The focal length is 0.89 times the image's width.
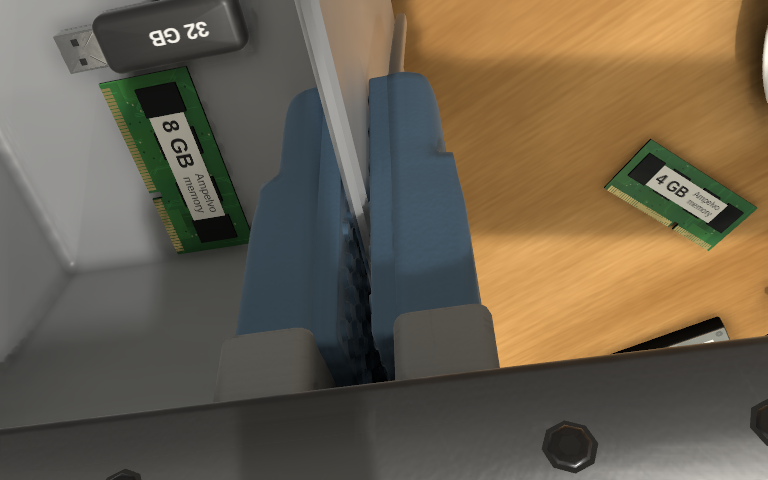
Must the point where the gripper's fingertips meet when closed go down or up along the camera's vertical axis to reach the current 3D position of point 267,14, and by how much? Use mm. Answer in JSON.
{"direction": "up", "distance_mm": 52}

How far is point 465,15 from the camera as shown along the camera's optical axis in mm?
274

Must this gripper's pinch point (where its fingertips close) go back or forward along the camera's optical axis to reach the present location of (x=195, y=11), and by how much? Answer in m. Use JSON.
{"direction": "forward", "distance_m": 0.066}

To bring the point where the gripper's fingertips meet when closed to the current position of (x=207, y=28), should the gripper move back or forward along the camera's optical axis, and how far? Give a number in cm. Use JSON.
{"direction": "forward", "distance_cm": 6.9}

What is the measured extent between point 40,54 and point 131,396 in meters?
0.111

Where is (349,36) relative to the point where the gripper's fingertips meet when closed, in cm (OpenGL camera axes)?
(-0.4, 1.6, 2.5)

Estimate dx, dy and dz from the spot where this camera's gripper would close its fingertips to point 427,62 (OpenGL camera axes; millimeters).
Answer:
(19, 59, -156)

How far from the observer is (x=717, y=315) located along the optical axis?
1.196 feet

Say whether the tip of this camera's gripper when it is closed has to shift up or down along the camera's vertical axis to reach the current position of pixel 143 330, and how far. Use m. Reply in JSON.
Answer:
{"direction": "down", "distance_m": 0.045}

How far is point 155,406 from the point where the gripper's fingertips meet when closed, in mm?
110

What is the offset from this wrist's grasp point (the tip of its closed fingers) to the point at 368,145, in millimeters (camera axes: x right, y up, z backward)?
(-1, 0, 22)

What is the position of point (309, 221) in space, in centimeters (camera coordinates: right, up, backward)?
(-1.0, 0.3, -9.5)

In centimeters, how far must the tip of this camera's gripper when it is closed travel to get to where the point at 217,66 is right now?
10.6

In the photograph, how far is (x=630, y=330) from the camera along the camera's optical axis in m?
0.373

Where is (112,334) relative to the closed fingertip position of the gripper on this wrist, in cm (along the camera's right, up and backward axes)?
(-8.8, -4.6, -9.5)

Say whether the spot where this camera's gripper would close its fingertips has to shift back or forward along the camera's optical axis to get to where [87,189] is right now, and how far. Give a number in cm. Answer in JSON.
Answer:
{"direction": "forward", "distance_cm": 11.3}

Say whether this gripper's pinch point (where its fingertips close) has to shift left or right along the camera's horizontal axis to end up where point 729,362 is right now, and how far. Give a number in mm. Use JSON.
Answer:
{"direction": "right", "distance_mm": 33}

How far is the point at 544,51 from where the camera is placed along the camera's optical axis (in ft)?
0.926

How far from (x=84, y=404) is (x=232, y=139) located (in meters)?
0.094

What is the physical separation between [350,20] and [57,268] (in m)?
0.194
